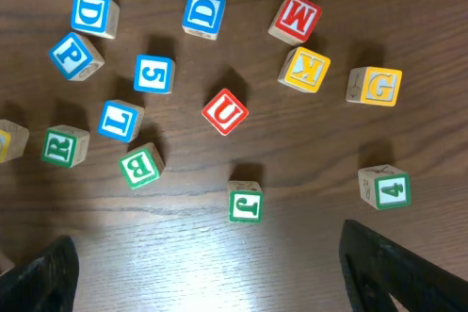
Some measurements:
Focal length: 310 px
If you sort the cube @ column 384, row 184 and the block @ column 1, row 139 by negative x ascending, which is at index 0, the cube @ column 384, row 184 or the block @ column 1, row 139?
the cube
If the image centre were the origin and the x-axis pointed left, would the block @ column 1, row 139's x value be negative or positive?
positive
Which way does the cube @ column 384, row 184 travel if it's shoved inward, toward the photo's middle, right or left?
left
